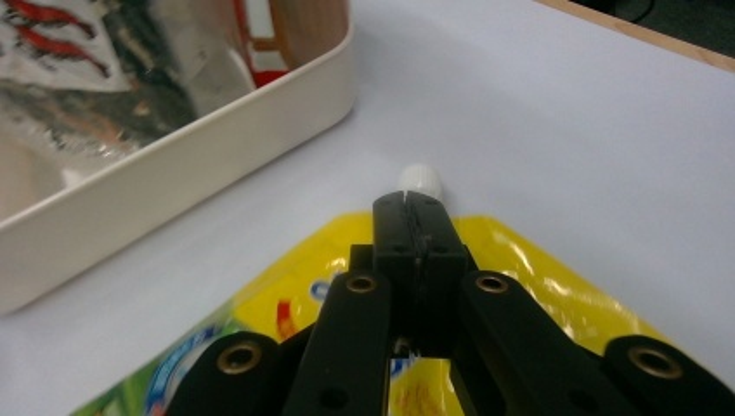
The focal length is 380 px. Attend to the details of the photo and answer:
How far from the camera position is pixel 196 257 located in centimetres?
18.0

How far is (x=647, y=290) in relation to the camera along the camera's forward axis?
0.143 m

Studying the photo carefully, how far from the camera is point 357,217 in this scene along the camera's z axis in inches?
6.62

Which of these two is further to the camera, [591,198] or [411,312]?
[591,198]

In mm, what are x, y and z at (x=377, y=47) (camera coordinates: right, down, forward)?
(7, -112, 263)

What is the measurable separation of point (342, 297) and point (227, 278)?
120 mm

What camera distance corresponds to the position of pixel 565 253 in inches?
6.15

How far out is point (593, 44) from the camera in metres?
0.233

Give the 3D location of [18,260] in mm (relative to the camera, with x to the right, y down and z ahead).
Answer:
(-140, 21, 150)

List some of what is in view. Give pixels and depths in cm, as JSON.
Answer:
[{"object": "cream plastic tray", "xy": [215, 148], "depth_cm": 17.2}]

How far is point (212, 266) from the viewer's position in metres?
0.176

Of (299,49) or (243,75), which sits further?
(299,49)

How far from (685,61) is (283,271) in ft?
0.815

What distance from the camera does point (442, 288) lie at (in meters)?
0.076

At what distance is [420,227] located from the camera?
3.28 inches

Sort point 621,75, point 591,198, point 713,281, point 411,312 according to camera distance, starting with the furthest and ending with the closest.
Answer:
point 621,75 > point 591,198 > point 713,281 > point 411,312

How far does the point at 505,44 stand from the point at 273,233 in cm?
19.2

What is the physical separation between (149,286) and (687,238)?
234 millimetres
